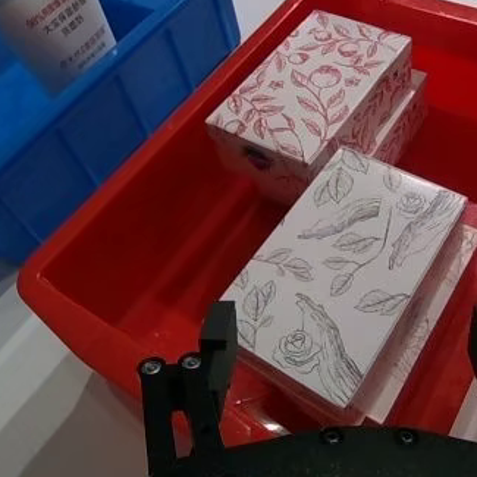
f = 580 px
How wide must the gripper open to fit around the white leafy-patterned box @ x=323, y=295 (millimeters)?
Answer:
It's about 68mm across.
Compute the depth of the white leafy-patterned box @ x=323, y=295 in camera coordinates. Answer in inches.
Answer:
It's roughly 9.3in from the lens.
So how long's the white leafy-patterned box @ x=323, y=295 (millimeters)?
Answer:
It measures roughly 108mm.
